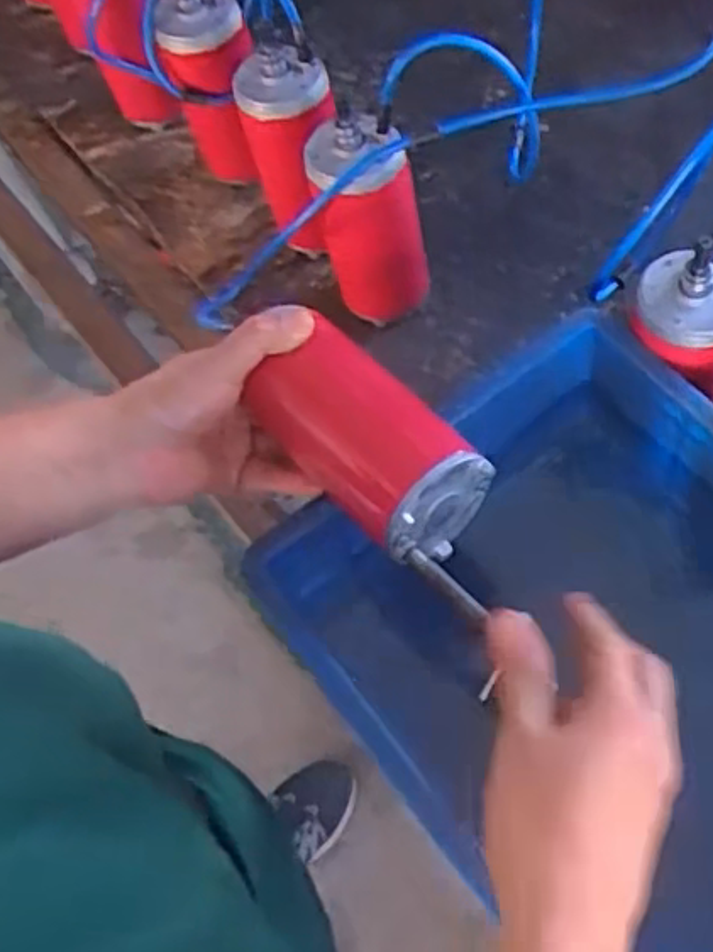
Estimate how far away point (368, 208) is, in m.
0.75
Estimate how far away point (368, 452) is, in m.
0.52
